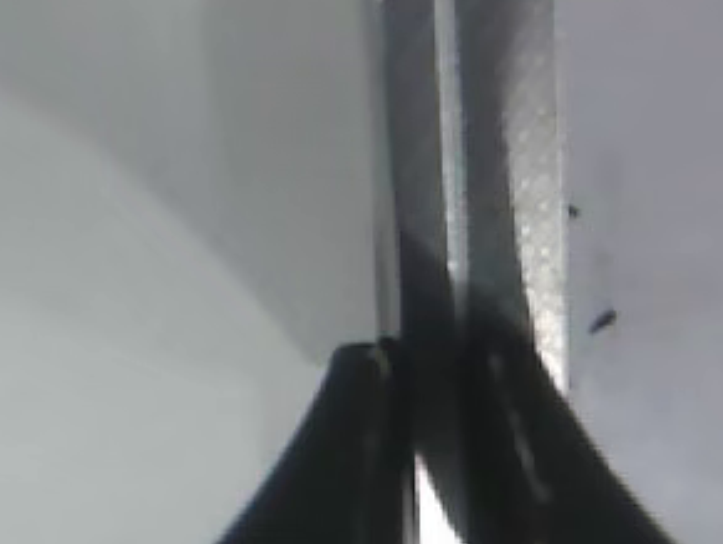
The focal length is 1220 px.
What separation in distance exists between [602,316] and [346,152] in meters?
0.033

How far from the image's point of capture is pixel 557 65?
11.6 centimetres

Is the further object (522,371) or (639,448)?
(639,448)

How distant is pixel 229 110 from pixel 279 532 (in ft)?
0.153

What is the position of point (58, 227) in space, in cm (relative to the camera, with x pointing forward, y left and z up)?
(12.4, 3.0, 0.5)

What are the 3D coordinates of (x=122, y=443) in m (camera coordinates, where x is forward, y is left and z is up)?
(0.137, 0.026, -0.018)

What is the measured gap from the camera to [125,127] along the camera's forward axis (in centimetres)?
11.9

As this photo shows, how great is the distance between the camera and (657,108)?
0.389ft

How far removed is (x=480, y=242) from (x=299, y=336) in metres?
0.023

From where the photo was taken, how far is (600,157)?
121 mm

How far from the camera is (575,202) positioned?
4.85 inches

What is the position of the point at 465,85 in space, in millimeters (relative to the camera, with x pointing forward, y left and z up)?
(116, -10, 18)

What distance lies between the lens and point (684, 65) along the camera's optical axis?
11.6cm

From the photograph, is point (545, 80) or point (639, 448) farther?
point (639, 448)

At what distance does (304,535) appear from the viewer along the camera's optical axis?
8.6 cm

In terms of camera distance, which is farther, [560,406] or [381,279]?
[381,279]

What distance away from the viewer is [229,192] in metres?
0.123

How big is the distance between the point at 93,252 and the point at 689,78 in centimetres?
6.2

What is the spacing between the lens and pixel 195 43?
4.52 inches

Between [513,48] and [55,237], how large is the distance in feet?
0.161
